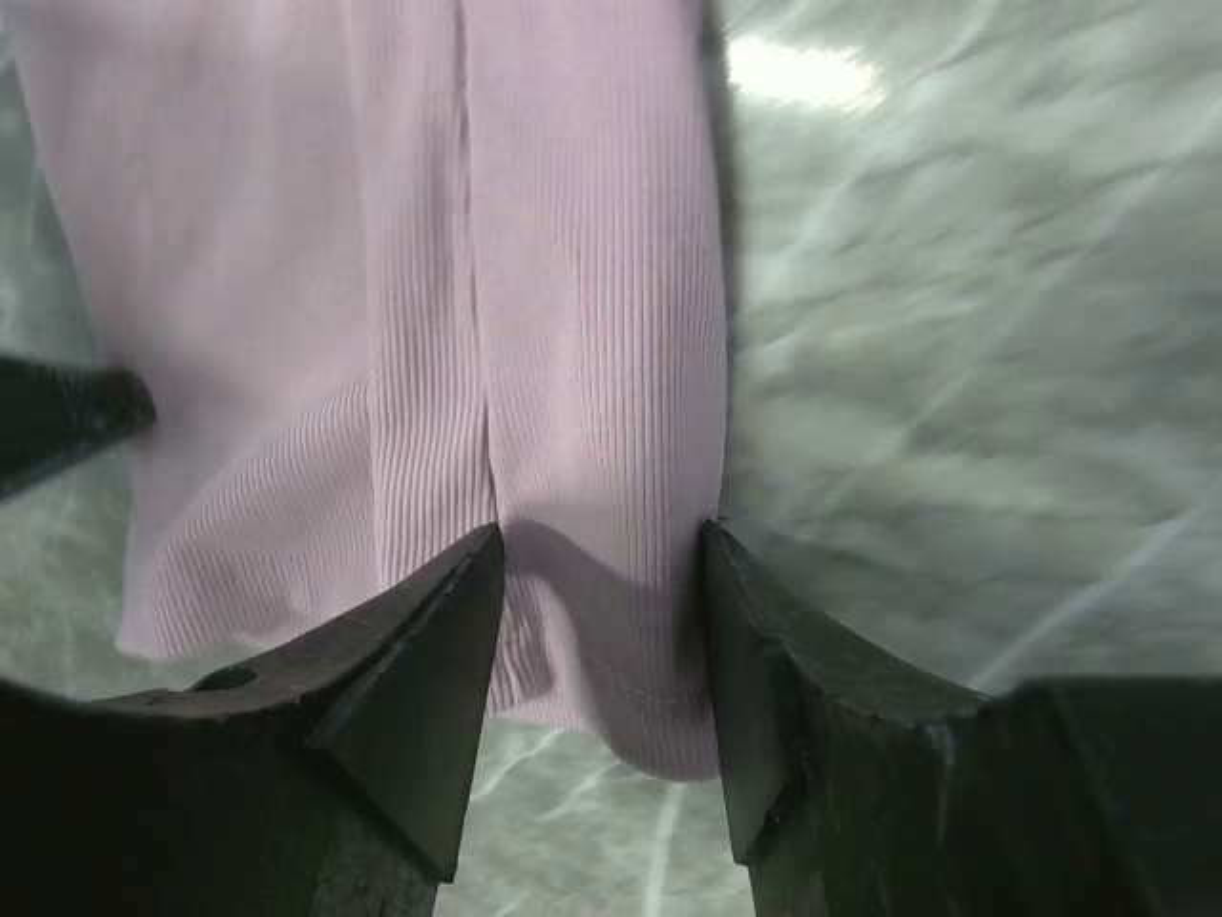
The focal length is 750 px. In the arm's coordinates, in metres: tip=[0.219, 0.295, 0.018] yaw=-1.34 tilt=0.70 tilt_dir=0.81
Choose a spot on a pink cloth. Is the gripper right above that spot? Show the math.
Pink cloth: pixel (396, 249)
Going straight down, the gripper lands at: (599, 547)
Gap right in the picture ≈ -0.046 m
Gap up in the picture ≈ 0.056 m
Picture right, in the arm's axes = (cos(yaw), sin(yaw)) = (cos(-1.34), sin(-1.34)) = (0.229, -0.973)
Picture up, in the arm's axes = (-sin(yaw), cos(yaw)) = (0.973, 0.229)
Move = gap right × picture right + gap up × picture up = -0.046 × (0.229, -0.973) + 0.056 × (0.973, 0.229) = (0.044, 0.058) m
Target = tip + move = (0.219, 0.295) + (0.044, 0.058) = (0.263, 0.353) m
Distance to move = √(0.044² + 0.058²) = 0.073 m
Lined up (within 0.02 m)? 0.073 ≥ 0.02, so no
